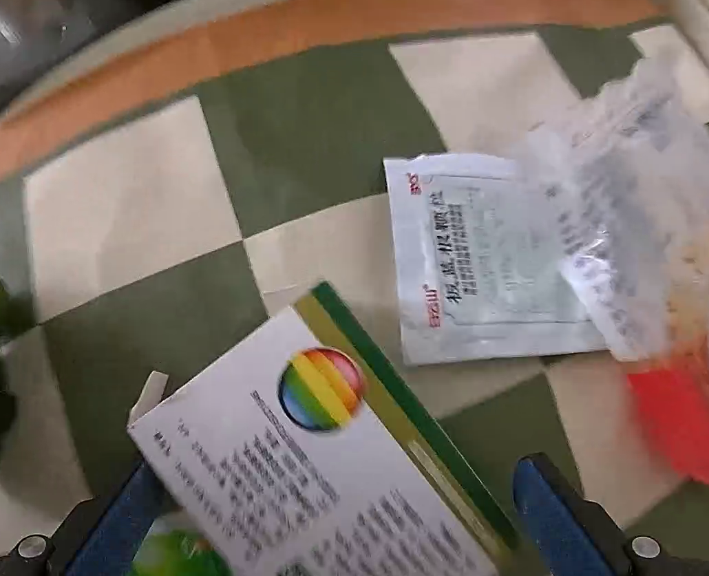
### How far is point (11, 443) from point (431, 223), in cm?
15.1 cm

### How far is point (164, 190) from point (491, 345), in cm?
10.6 cm

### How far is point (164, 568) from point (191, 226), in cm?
10.0 cm

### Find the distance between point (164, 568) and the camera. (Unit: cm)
8.9 cm

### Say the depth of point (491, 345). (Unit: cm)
11.0 cm

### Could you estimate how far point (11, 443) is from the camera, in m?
0.098 m

